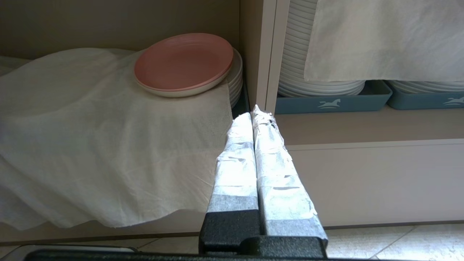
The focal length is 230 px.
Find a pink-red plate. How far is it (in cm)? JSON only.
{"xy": [182, 66], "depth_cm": 45.2}
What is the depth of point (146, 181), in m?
0.426
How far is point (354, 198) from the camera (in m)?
0.539
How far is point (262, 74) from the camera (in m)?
0.306
